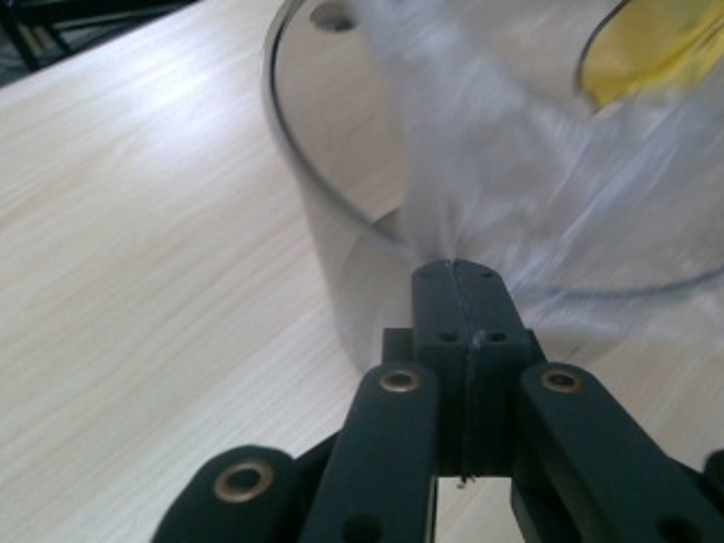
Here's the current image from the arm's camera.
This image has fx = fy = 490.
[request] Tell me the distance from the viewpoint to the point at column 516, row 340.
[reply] Approx. 7.9 centimetres
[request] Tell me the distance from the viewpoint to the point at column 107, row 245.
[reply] Approx. 30.4 centimetres
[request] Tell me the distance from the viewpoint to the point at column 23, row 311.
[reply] Approx. 28.3 centimetres
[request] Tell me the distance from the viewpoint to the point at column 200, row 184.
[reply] Approx. 32.8 centimetres
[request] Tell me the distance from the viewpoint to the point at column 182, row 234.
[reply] Approx. 30.8 centimetres
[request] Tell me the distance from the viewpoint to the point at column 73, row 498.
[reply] Approx. 23.3 centimetres
